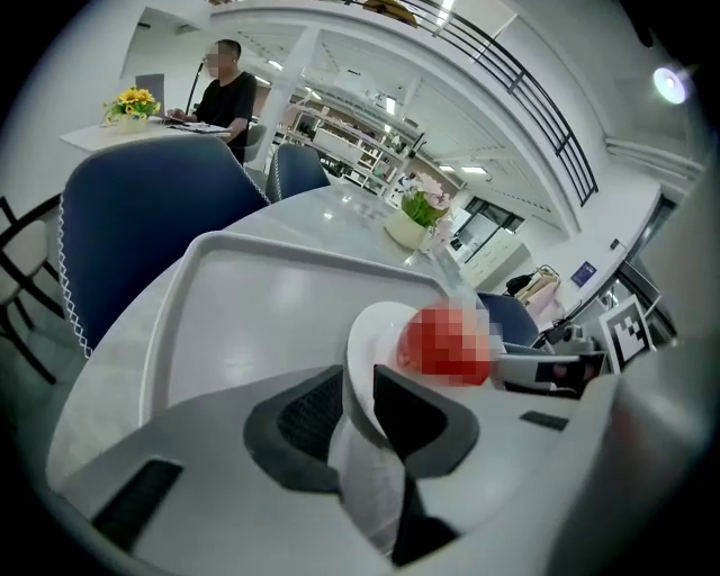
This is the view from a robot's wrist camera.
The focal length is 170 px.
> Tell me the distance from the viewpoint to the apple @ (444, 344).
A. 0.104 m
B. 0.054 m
A.
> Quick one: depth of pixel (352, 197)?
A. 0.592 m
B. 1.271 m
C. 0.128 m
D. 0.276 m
A.
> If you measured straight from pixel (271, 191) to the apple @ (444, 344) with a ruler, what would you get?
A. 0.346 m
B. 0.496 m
B.
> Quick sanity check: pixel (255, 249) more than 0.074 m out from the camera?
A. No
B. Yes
B.
